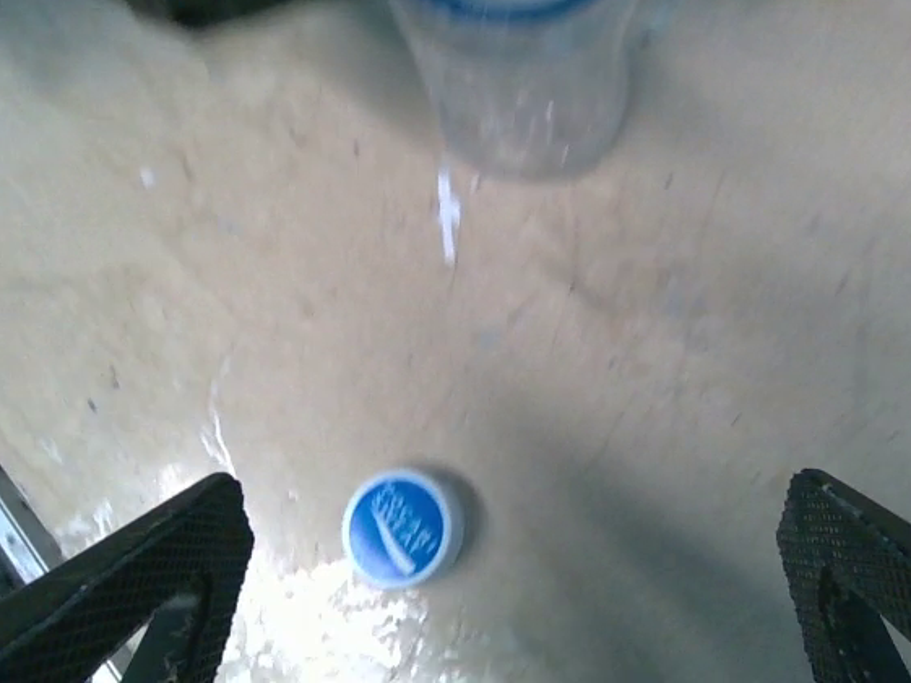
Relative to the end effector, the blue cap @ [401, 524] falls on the left.
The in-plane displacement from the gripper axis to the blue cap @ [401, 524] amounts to 28 millimetres left and 54 millimetres down.
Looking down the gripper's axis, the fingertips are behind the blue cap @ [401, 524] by 45 millimetres.
